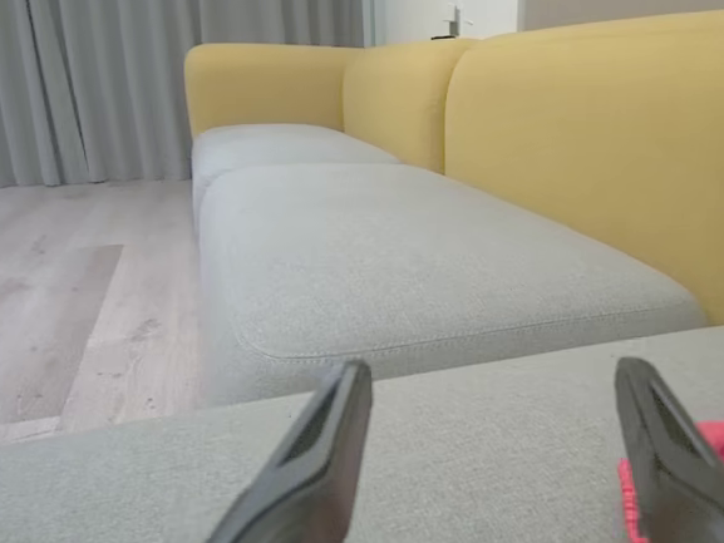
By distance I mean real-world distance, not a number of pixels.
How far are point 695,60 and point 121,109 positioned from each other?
3.153 meters

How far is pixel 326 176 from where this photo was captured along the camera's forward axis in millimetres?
1374

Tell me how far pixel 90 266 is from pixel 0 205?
47.98 inches

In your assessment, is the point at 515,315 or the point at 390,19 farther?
the point at 390,19

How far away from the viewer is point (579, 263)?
2.454 feet

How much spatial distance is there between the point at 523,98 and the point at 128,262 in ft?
4.491

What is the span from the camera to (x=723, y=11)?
2.611ft

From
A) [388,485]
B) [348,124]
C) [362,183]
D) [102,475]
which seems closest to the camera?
[388,485]

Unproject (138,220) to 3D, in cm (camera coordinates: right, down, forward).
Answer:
(-83.9, -18.9, 261.2)

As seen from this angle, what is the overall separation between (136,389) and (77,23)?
261.8 centimetres

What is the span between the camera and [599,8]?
1.448m

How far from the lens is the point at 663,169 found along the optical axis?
811 mm

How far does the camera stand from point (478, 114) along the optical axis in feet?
4.707

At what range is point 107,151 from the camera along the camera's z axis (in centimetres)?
346.9

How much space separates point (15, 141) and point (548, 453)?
3566mm

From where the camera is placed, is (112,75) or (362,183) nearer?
(362,183)

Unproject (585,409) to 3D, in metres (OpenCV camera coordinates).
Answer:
(0.138, 0.086, 0.359)

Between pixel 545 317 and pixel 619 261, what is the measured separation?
0.235 m

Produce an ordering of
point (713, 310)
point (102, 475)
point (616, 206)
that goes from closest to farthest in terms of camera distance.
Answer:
point (102, 475)
point (713, 310)
point (616, 206)

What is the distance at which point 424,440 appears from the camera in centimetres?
34.0

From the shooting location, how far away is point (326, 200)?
111.0 cm

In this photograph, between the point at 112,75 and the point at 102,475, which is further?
the point at 112,75

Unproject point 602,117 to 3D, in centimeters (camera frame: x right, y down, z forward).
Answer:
(38.2, -24.9, 95.0)
